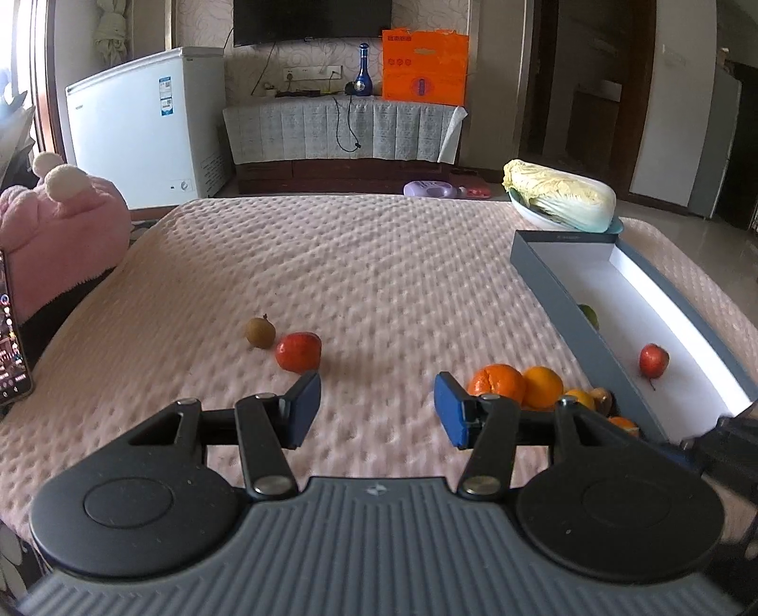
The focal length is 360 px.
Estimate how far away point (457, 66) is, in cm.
138.2
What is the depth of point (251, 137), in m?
1.627
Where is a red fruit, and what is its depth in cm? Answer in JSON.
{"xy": [298, 351], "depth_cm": 25.1}
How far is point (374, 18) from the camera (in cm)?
151.6
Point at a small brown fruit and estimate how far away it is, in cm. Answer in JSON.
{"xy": [259, 330], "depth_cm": 27.8}
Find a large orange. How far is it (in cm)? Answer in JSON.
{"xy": [501, 379], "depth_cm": 22.6}
